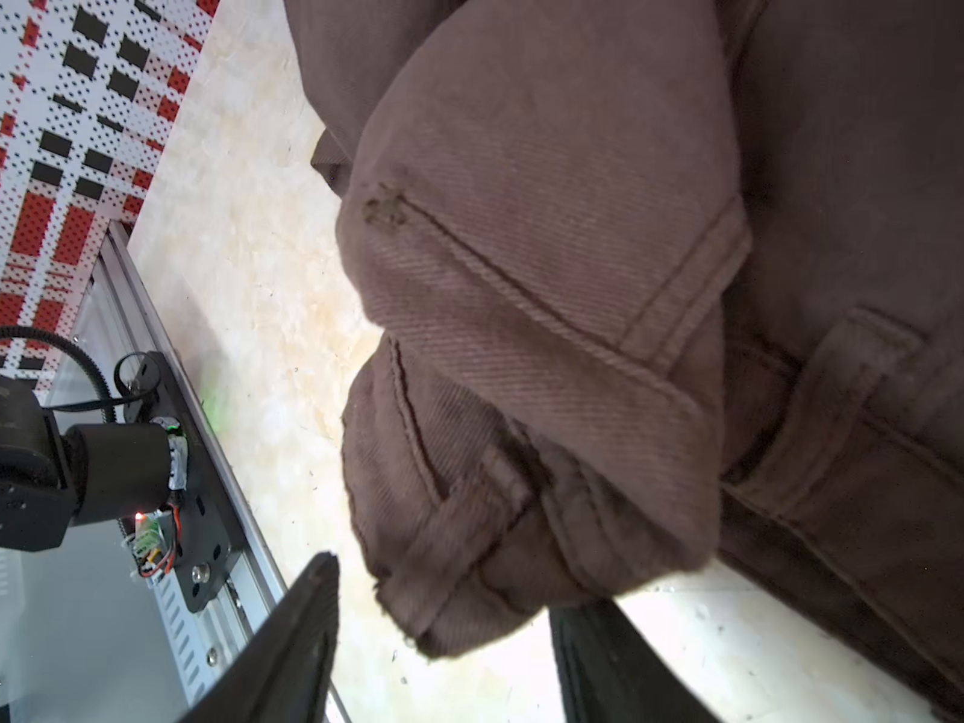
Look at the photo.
**Should you shift left or right to be lined up with the brown cloth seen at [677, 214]?**
right

**What's the approach-axis offset to the brown cloth from the fingertips in metres?**
0.02

